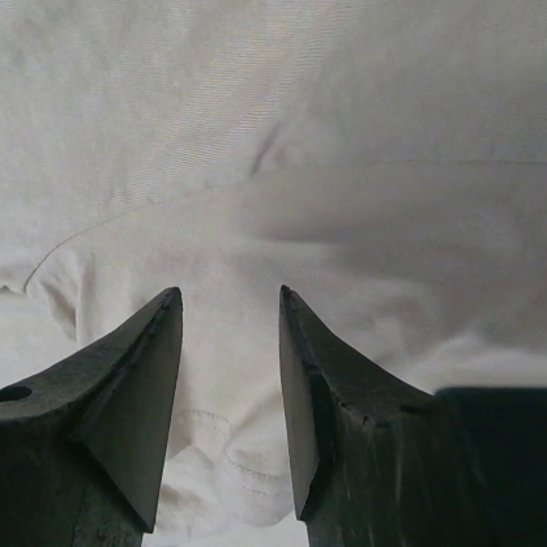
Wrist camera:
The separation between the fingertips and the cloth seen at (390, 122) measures 6.7 centimetres.
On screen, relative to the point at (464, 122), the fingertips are lower.
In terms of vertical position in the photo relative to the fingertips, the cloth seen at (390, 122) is further up.
